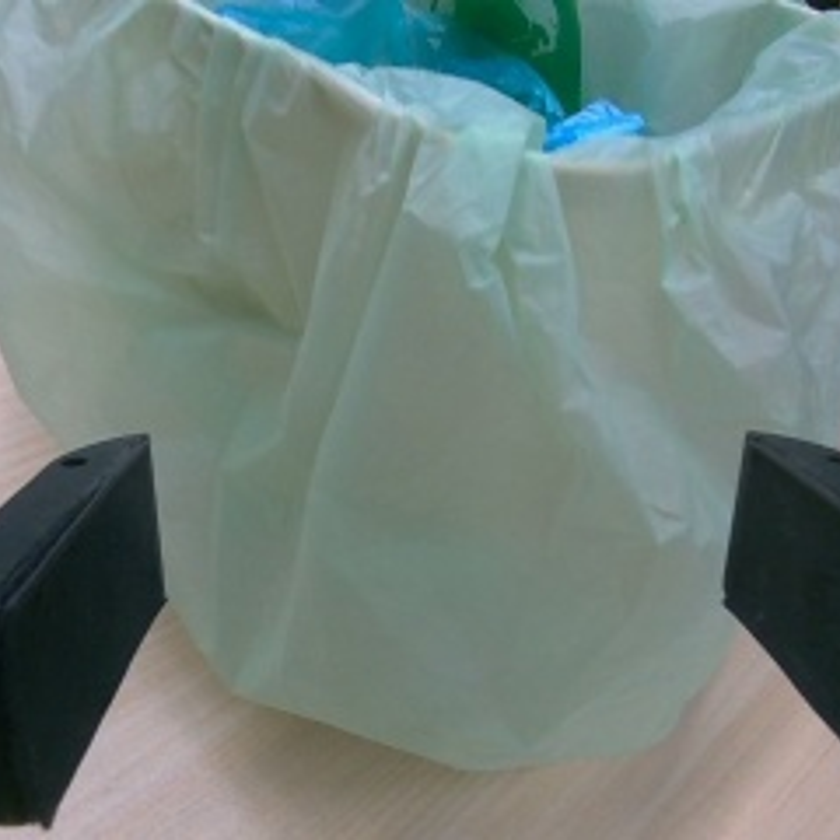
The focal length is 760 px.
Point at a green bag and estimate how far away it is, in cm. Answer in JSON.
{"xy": [442, 337], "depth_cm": 10.7}
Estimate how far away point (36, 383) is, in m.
0.190
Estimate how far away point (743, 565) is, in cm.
9.3
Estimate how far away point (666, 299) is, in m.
0.110
